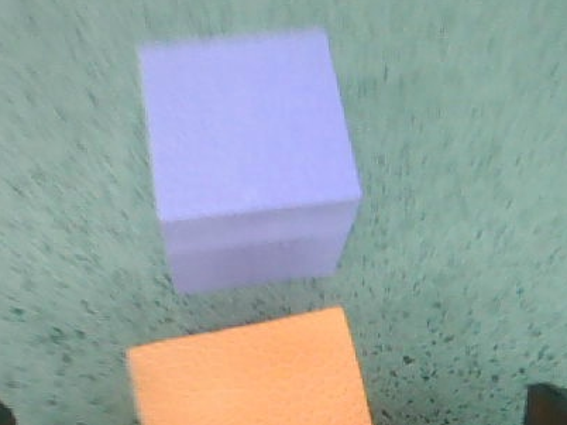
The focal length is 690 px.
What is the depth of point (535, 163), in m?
0.278
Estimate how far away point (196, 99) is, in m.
0.210
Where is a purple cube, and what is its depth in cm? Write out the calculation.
Pixel: (254, 165)
Edges: (153, 171), (351, 147)
Apparent span = √((351 − 153)² + (171 − 147)²) = 199 px
Actual span ≈ 5.9 cm
Depth = focal length × actual span ÷ apparent span = 690 × 5.9 ÷ 199 = 20.5 cm
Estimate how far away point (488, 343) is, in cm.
24.9
